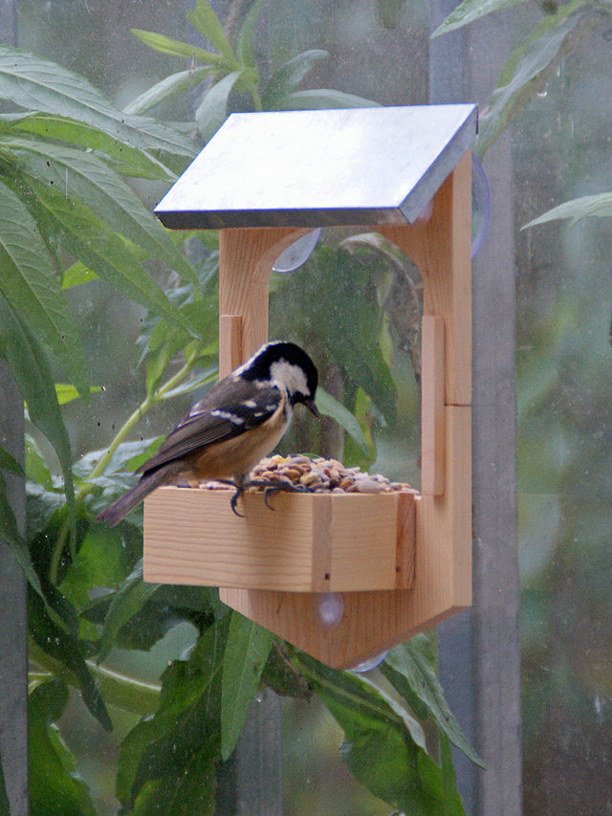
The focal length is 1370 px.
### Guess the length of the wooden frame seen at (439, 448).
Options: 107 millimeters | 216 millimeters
216 millimeters

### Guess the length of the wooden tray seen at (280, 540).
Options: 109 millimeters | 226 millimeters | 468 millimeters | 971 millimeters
109 millimeters

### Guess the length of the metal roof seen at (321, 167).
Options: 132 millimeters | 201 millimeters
132 millimeters

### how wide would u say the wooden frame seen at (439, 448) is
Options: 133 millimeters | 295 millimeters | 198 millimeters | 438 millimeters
133 millimeters

